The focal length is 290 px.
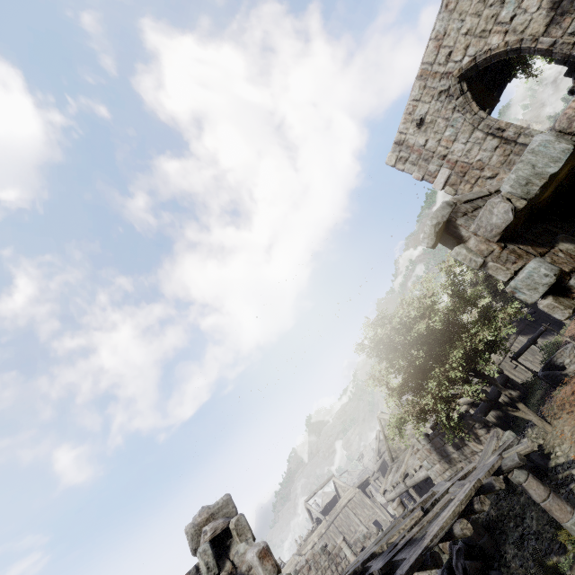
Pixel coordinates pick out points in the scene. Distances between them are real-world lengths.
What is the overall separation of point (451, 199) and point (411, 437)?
830 inches

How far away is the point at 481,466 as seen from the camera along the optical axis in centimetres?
862

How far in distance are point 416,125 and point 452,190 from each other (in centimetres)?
257

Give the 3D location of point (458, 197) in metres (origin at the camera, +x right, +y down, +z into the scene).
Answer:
(3.21, -1.69, 5.39)

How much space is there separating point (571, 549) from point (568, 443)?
3.43m

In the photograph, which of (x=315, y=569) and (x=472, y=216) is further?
(x=315, y=569)

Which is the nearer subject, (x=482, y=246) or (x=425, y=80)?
(x=482, y=246)

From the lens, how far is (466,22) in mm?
7973

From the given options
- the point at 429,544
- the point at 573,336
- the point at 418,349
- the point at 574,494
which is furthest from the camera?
the point at 573,336

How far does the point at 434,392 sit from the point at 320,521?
38.1m

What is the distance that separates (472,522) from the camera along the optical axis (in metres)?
9.74

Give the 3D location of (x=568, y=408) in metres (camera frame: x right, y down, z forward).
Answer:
(10.28, 4.42, 10.52)

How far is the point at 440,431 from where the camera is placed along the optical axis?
12641 millimetres

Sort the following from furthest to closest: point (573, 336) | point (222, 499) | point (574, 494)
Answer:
point (573, 336), point (574, 494), point (222, 499)

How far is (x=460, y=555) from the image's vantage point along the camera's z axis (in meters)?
9.59

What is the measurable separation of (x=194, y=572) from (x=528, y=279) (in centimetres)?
826

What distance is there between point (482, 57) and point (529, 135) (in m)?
2.53

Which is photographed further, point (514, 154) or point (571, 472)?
point (571, 472)

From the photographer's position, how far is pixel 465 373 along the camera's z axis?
11.4 meters

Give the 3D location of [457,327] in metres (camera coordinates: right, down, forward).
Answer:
(6.85, 1.61, 11.57)

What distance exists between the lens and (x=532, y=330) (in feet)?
80.1

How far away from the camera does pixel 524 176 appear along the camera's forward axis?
156 inches

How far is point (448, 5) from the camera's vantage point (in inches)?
320
